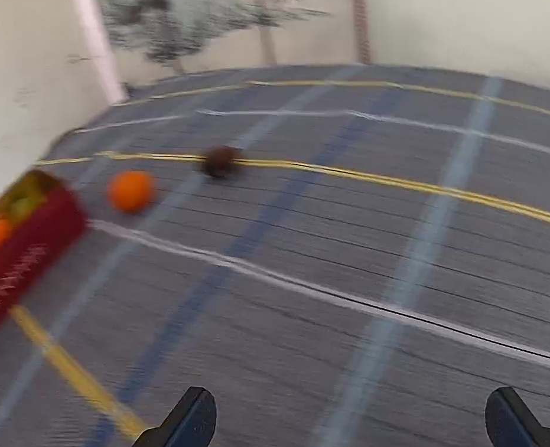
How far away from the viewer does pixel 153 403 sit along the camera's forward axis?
0.512 feet

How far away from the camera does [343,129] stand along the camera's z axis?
33.6cm

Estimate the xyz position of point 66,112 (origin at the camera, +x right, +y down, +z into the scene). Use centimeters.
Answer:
(-111.3, -62.0, 163.0)

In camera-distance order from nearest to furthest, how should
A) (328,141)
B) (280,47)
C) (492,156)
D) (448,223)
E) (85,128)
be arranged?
(448,223) < (492,156) < (328,141) < (85,128) < (280,47)

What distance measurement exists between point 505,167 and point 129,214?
1.030ft

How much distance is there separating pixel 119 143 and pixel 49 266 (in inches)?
9.90

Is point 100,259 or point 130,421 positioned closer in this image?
point 130,421

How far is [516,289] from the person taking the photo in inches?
6.04

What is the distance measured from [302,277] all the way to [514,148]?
0.219 m

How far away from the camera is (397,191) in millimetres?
239

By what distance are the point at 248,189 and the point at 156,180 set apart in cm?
11.7

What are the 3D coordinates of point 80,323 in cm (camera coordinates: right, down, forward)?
(-13.6, 6.0, 21.7)

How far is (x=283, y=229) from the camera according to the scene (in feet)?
0.766

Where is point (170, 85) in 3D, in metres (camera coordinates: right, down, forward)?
(-0.231, -0.297, 0.720)

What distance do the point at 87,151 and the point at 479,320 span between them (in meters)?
0.576

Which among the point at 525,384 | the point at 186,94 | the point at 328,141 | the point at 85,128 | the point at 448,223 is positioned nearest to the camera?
the point at 525,384

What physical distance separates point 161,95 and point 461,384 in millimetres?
691

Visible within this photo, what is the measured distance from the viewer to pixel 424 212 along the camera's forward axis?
0.216 metres

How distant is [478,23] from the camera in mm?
614

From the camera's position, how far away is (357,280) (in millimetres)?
185

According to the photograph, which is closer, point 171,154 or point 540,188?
point 540,188

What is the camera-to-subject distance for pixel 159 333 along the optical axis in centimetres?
19.1

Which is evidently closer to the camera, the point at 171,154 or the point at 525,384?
the point at 525,384
